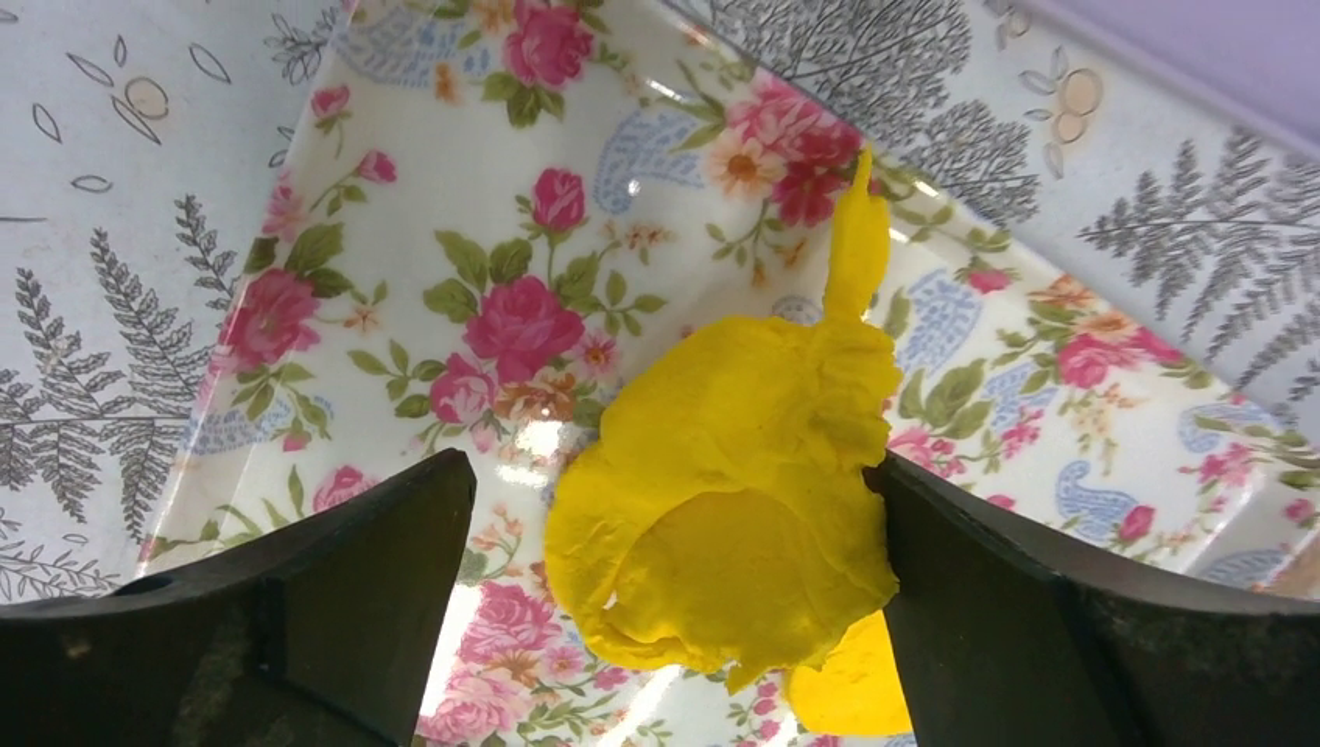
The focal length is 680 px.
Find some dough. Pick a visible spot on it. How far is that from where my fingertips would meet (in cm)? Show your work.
Where the fingertips would meet: at (662, 464), depth ~ 14.9 cm
Dough: at (732, 514), depth ~ 13.1 cm
Ahead = object depth - fingertip depth = 13.1 - 14.9 = -1.8 cm
Right of the fingertips ~ 1.4 cm
Down from the fingertips ~ 0.8 cm
Total distance = sqrt(ahead**2 + right**2 + down**2) = sqrt((-1.8)**2 + 1.4**2 + 0.8**2) = 2.4 cm
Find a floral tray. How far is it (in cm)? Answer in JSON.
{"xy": [467, 187], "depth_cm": 14.4}
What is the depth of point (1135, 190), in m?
0.171
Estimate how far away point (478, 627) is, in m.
0.188
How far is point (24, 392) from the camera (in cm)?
14.8
